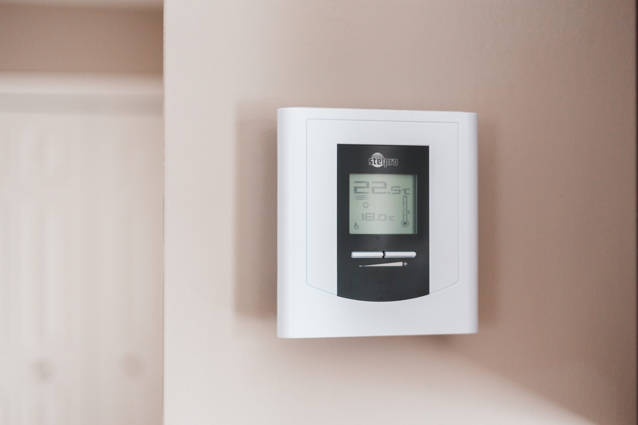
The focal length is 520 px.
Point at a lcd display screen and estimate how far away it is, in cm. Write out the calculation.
Location: (383, 204)
Endpoints: (350, 204), (416, 203)
Size in the image = √((416 - 350)² + (204 - 203)²) = 66 px
Physical size ≈ 3.6 cm
Depth = focal length · physical size / size in the image = 520 · 3.6 / 66 = 28.4 cm
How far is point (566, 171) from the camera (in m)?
0.314
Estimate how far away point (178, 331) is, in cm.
28.1
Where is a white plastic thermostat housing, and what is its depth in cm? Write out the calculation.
Location: (323, 237)
Endpoints: (372, 335), (378, 109)
Size in the image = √((378 - 372)² + (335 - 109)²) = 226 px
Physical size ≈ 12.0 cm
Depth = focal length · physical size / size in the image = 520 · 12.0 / 226 = 27.6 cm
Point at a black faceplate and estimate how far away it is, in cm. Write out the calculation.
Location: (350, 243)
Endpoints: (381, 145), (383, 300)
Size in the image = √((383 - 381)² + (300 - 145)²) = 155 px
Physical size ≈ 8.3 cm
Depth = focal length · physical size / size in the image = 520 · 8.3 / 155 = 27.8 cm
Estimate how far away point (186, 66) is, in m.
0.286
